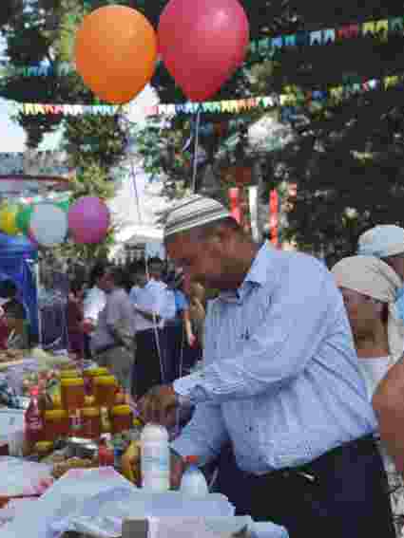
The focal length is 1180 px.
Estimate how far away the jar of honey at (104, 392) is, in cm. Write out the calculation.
Edges: (108, 374), (108, 406)
Physical size ≈ 19.2 cm
Size in the image = 406 − 374 = 32 px
Distance = focal length × physical size ÷ size in the image = 1180 × 19.2 ÷ 32 = 708.0 cm
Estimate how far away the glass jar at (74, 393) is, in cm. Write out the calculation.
Edges: (72, 376), (72, 410)
Physical size ≈ 19.5 cm
Size in the image = 410 − 376 = 34 px
Distance = focal length × physical size ÷ size in the image = 1180 × 19.5 ÷ 34 = 676.8 cm
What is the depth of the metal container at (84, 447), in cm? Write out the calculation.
Edges: (66, 446), (98, 448)
Physical size ≈ 14.9 cm
Size in the image = √((98 − 66)² + (448 − 446)²) = 32 px
Distance = focal length × physical size ÷ size in the image = 1180 × 14.9 ÷ 32 = 549.4 cm
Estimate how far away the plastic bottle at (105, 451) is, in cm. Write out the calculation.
Edges: (104, 433), (105, 466)
Physical size ≈ 14.2 cm
Size in the image = √((105 − 104)² + (466 − 433)²) = 33 px
Distance = focal length × physical size ÷ size in the image = 1180 × 14.2 ÷ 33 = 507.8 cm
